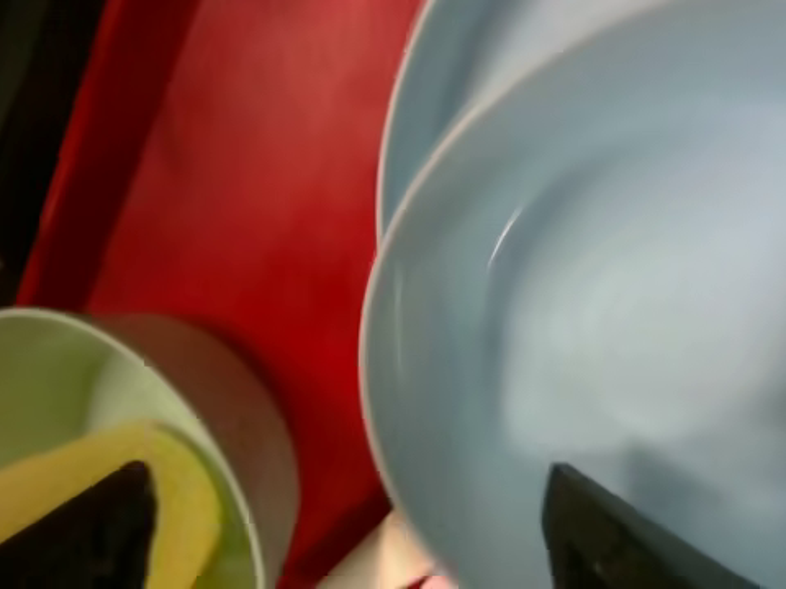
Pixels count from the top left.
Give the along-axis distance from the fingertip plane to the light blue bowl located at (621, 326). I need it in cm.
3.7 cm

What direction, left or right, puts the gripper in line with the light blue bowl located at (621, 326)?
Right

Up or down relative to the camera picture to get the arm pointing at the light blue bowl located at (621, 326)?
Up

